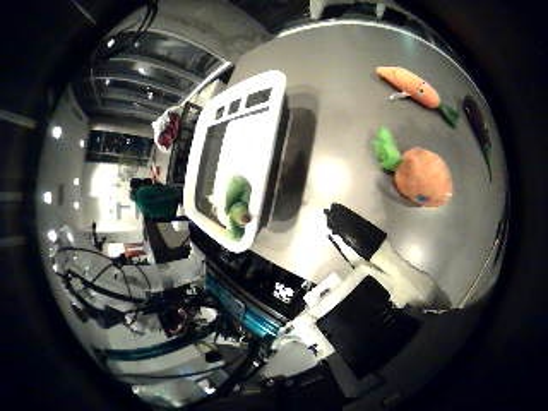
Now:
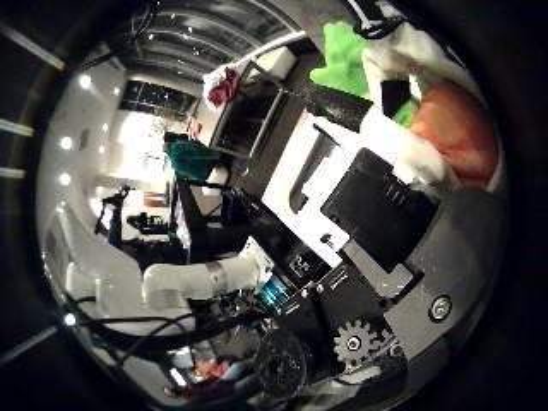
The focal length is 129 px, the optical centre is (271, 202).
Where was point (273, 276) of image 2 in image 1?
[207, 268]
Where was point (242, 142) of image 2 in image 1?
hidden
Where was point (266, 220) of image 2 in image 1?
hidden
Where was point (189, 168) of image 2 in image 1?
[156, 209]
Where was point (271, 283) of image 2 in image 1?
[209, 274]
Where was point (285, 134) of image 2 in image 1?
hidden
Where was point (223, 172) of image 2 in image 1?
hidden
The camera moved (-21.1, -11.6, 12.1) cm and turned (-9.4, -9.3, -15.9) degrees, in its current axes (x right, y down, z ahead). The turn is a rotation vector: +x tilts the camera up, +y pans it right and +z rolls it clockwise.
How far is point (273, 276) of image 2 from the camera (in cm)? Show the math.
Match in image 1: (207, 268)
Lens distortion: too large to triangulate
Estimated depth ≈ 35.0 cm
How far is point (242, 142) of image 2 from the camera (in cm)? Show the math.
Match in image 1: hidden, so can't triangulate
Estimated depth ≈ 175.6 cm
